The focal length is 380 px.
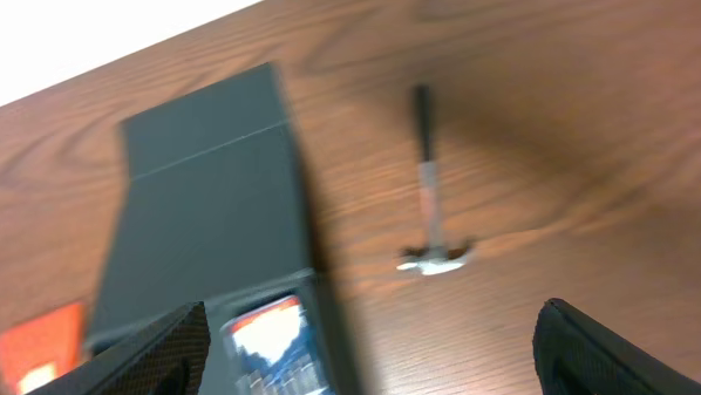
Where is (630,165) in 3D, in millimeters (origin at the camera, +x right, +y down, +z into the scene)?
(247, -28, 332)

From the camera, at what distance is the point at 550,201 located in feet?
1.11

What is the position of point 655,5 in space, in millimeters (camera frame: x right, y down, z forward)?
(288, -181, 354)

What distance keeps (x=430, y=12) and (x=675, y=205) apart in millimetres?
289

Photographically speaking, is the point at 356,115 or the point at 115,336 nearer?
the point at 115,336

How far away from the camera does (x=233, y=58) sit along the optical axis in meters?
0.43

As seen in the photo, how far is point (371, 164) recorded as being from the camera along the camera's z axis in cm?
37.8

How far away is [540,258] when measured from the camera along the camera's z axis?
0.33 metres

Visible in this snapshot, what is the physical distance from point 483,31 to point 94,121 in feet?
1.49

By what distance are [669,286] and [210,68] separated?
1.622ft

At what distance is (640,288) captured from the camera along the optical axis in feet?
1.03

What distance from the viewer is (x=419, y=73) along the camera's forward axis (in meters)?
0.39

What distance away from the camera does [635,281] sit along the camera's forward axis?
31.5 cm

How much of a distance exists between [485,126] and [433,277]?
0.15 m

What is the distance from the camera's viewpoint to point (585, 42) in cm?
36.0

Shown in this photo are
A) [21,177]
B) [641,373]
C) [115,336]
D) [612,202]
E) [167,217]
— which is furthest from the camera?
[21,177]

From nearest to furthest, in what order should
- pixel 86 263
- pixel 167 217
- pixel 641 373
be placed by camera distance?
pixel 641 373 < pixel 167 217 < pixel 86 263

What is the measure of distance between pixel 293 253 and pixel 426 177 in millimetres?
149

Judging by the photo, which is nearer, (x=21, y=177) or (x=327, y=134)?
(x=327, y=134)

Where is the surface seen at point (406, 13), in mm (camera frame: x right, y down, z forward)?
(59, -195, 401)

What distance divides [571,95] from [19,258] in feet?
2.03

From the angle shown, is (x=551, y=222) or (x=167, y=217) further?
(x=167, y=217)

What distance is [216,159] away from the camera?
0.41 meters
